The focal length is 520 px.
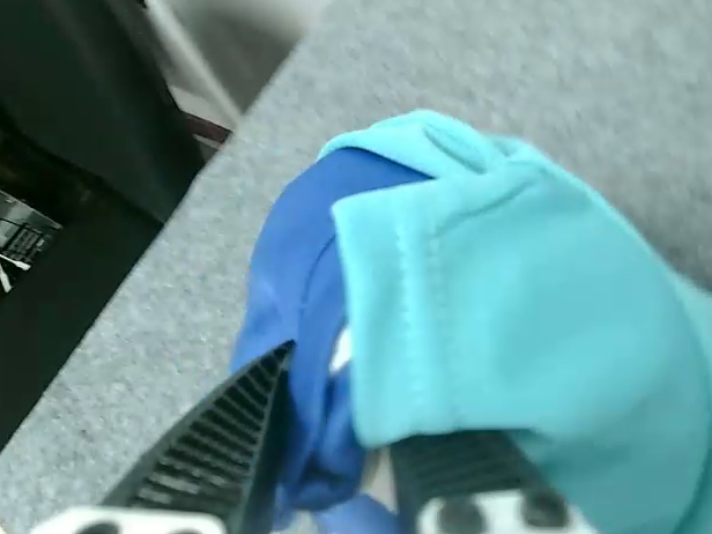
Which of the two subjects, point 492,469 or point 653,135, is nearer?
point 492,469

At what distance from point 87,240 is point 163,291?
689 mm

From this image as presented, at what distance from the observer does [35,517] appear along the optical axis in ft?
1.14

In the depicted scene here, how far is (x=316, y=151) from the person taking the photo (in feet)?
1.27

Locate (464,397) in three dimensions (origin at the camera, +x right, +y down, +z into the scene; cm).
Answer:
(2.0, 2.4, 9.8)

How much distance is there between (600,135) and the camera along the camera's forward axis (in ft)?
1.06

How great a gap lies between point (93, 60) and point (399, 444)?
0.52 meters

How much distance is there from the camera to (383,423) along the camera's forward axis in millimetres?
98

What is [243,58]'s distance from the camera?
104.0 centimetres

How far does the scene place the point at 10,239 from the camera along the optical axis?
4.539 feet

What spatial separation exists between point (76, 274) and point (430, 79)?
816 mm

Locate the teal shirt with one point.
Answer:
(504,299)

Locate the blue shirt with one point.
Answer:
[287, 287]

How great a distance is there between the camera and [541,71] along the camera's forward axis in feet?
1.16

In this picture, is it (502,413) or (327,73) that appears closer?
(502,413)

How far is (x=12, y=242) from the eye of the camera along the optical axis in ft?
4.54

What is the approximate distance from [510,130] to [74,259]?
88.3cm

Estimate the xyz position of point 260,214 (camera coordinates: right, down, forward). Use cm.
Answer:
(-7.0, -3.9, 38.2)

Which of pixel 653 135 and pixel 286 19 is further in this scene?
pixel 286 19
